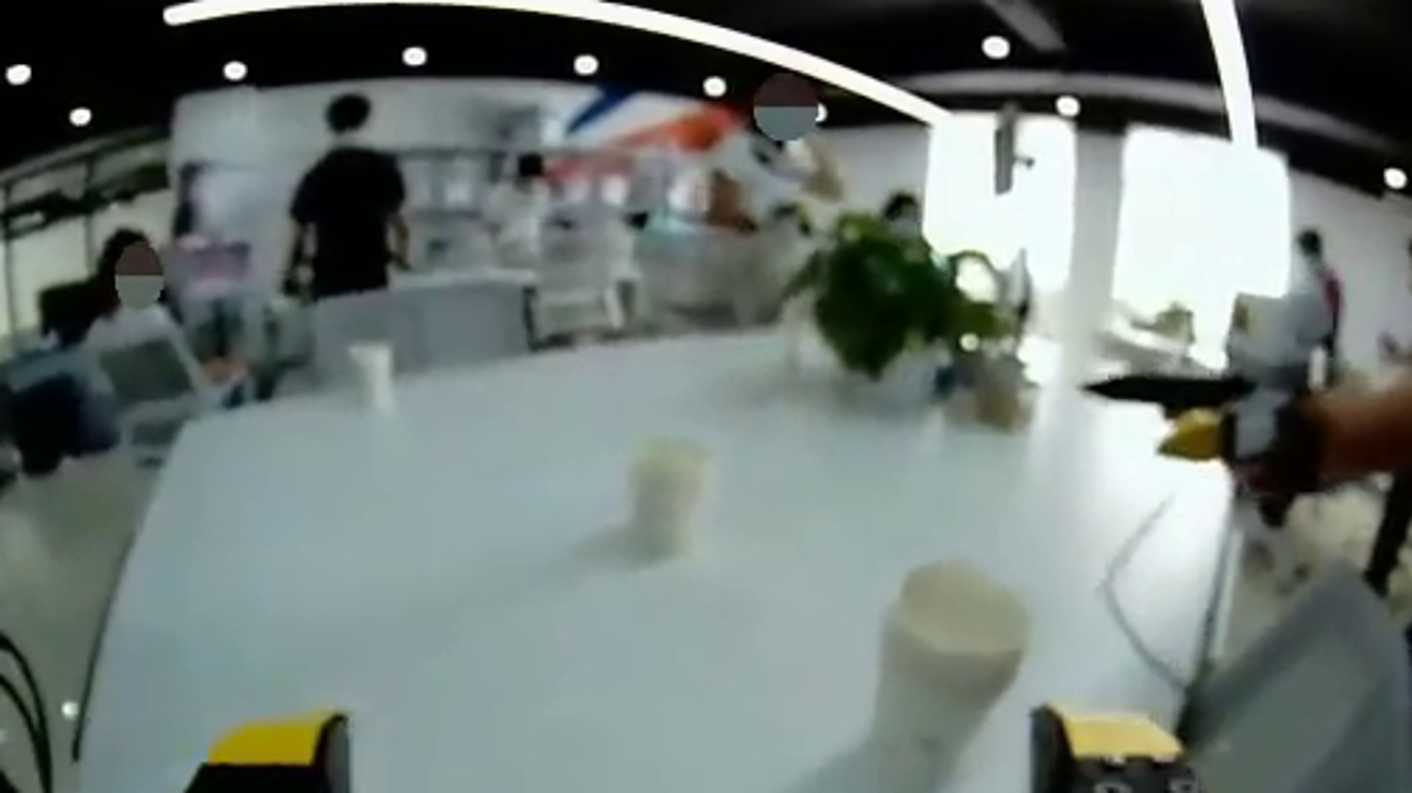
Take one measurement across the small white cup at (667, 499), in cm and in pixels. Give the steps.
Real size: about 6.7 cm
Opposite edges: (631, 499), (707, 499)
Size in the image = 707 - 631 = 76 px
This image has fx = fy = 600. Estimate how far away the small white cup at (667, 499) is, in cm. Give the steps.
Distance from the camera = focal length * real size / size in the image = 600 * 6.7 / 76 = 52.9 cm
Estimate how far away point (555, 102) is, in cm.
550.7
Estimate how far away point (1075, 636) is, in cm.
39.8
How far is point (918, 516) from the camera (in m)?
0.612
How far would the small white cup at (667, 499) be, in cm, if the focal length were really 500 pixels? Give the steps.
Distance from the camera = focal length * real size / size in the image = 500 * 6.7 / 76 = 44.1 cm
